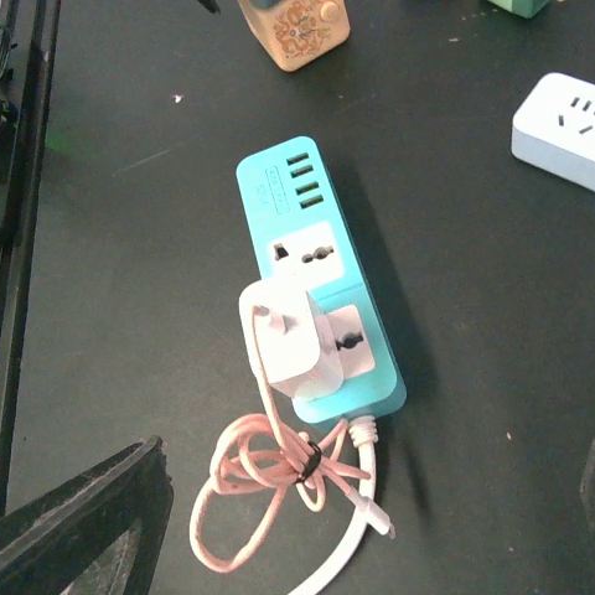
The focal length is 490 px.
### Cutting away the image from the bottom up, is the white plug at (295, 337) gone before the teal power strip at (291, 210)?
Yes

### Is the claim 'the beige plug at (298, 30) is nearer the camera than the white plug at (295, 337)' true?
No

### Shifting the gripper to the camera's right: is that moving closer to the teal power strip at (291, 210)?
No

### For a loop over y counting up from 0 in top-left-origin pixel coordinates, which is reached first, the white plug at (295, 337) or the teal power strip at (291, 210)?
The teal power strip

